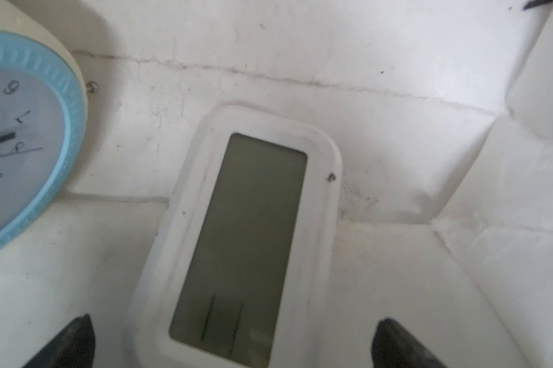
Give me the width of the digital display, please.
28mm
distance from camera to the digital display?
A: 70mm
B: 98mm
B
